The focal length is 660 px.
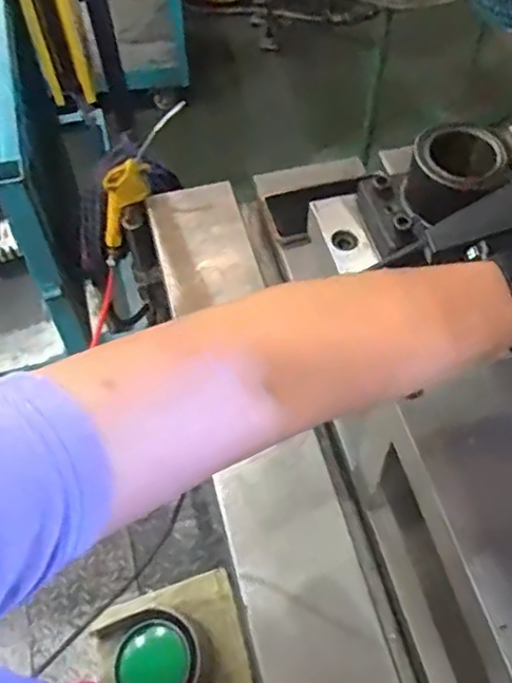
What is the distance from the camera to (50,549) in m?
0.235

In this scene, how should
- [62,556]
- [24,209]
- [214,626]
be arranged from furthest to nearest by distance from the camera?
[24,209] > [214,626] > [62,556]

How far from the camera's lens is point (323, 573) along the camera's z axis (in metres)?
0.600

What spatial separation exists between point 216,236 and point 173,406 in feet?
1.844

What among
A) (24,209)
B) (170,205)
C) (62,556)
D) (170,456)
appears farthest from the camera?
(24,209)

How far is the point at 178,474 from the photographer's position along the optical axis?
0.998 ft

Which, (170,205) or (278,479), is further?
(170,205)

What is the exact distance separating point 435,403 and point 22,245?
881mm

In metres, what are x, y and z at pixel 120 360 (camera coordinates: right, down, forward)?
(-0.057, 0.008, 0.289)

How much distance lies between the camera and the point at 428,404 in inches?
18.56

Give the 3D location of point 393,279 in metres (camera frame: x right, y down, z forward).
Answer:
(0.072, -0.032, 0.337)

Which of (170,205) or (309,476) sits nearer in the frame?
(309,476)

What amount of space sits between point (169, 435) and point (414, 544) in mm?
349

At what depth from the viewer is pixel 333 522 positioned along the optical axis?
2.035ft

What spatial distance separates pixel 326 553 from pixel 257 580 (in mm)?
67

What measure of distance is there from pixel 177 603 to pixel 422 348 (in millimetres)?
392

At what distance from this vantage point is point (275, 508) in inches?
24.96

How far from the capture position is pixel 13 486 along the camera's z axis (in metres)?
0.227

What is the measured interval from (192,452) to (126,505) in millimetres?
36

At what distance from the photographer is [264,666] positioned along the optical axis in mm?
578

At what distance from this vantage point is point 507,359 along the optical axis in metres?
0.462

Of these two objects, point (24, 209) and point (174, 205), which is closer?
point (174, 205)

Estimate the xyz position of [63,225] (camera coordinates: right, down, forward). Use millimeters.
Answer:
(-321, -196, 1143)
